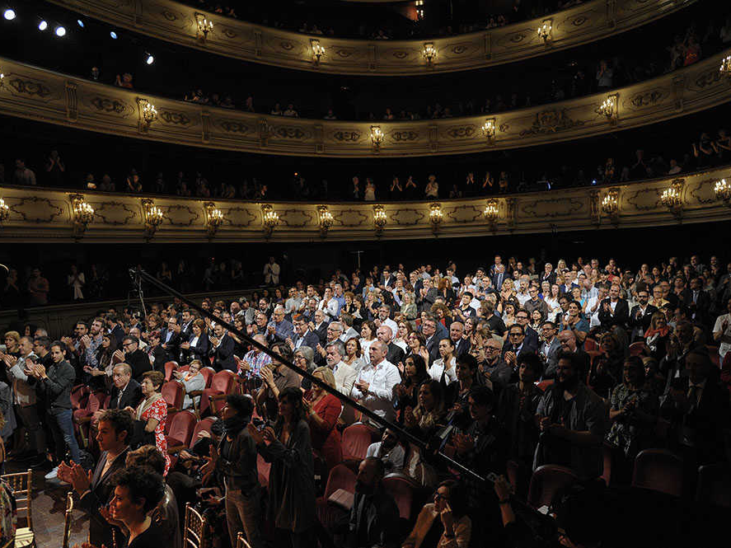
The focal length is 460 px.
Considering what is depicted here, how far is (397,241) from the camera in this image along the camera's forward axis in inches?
679

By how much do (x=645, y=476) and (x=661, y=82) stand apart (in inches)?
504

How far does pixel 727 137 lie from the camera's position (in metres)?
10.9

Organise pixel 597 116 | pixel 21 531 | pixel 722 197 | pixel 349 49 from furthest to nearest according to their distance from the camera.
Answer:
pixel 349 49 → pixel 597 116 → pixel 722 197 → pixel 21 531

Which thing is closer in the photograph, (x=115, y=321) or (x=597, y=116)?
(x=115, y=321)

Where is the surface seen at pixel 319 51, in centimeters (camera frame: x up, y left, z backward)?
(783, 163, -1603)

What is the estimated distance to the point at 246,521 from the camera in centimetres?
302

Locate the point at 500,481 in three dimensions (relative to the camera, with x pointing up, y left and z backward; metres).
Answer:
(-0.90, -0.59, -1.97)

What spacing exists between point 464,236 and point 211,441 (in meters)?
13.1

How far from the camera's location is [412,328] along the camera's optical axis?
740cm

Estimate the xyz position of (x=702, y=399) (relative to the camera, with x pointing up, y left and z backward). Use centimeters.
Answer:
(-98, -263, -353)

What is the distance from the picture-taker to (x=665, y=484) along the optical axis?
297 centimetres

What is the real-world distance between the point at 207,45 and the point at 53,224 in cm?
709

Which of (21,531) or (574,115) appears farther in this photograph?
(574,115)

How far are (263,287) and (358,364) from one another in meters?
10.3

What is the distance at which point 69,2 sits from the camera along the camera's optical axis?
1117cm

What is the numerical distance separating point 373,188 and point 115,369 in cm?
1345

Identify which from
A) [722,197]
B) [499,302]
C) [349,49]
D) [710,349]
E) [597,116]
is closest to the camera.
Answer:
[710,349]

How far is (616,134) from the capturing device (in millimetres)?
13475

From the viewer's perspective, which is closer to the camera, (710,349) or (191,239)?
(710,349)

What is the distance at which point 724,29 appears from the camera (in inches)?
428

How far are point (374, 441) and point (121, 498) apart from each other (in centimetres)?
225

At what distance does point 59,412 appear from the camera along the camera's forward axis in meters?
5.30
